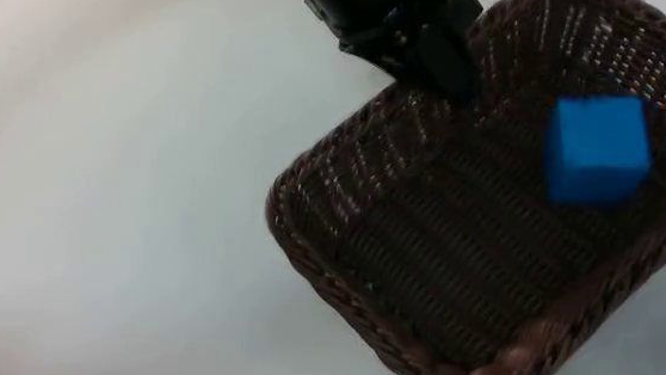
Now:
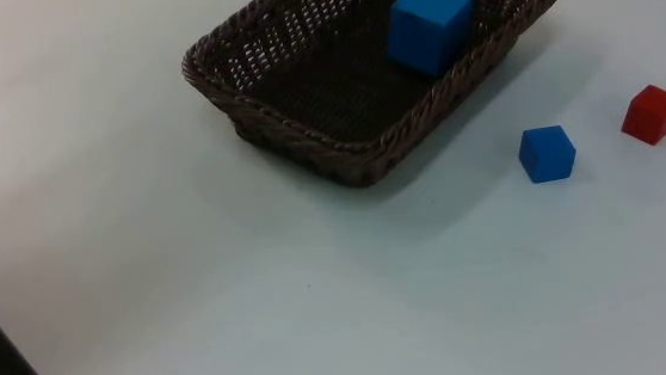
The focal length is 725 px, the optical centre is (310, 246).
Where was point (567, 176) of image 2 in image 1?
out of view
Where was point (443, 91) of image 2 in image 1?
[592, 314]
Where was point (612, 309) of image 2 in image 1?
out of view
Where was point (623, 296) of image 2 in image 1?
out of view
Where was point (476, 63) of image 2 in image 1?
[645, 268]
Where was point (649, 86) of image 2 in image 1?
out of view
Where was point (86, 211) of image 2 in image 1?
[143, 355]
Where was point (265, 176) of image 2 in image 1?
[351, 337]
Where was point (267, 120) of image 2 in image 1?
[360, 323]
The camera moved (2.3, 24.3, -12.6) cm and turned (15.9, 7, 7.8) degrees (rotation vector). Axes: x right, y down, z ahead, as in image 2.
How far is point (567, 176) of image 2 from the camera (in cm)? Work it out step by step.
Match in image 1: out of view, so can't triangulate
Depth by eye: about 55.2 cm
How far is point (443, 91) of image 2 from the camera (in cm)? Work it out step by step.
Match in image 1: (592, 314)
Lens distortion: small
Without the rotation = (592, 314) rotated by (-15.9, -7, -7.8) degrees = (528, 485)
Shift in y = 485 - 91 = 394 px
Pixels from centre = 485 - 246 = 239 px
Depth = (focal length * move down - pixels from centre * move ahead) / shift = (725 * 24.3 - 239 * (-12.6)) / 394 = (17617.5 - (-3011.4)) / 394 = 20628.9 / 394 = 52.4 cm
